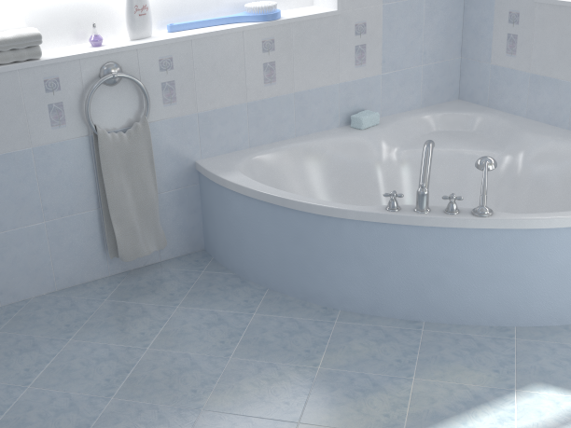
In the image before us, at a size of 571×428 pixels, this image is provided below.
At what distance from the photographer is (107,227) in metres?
3.59

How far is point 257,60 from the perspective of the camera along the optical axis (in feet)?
12.4

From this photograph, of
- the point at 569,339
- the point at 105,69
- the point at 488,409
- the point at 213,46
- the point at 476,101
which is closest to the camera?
the point at 488,409

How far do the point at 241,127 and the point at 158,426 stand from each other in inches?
63.6

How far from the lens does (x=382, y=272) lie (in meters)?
3.22

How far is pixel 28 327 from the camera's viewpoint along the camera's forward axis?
3297 mm

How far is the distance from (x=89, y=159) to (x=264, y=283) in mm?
919

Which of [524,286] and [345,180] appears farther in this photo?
[345,180]

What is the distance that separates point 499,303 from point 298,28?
60.9 inches

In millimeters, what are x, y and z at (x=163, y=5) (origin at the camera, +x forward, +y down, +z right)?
(3658, -918, -537)

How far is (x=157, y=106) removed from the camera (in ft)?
11.7

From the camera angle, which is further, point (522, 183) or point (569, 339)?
point (522, 183)

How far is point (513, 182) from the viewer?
388 cm

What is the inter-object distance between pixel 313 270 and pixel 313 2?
1429 millimetres

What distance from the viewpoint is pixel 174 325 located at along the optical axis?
3.28 meters

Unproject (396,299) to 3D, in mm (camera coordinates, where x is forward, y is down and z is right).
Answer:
(3248, 334, 426)

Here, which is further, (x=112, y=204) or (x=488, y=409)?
(x=112, y=204)

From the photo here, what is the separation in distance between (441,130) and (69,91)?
191 centimetres

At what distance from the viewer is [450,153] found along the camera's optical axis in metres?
4.03

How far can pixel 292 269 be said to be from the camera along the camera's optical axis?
342 cm

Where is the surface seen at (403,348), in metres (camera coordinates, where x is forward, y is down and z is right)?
(3.08, 0.50, 0.43)

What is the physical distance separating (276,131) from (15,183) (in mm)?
1255

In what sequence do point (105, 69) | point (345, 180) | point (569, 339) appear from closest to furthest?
point (569, 339), point (105, 69), point (345, 180)
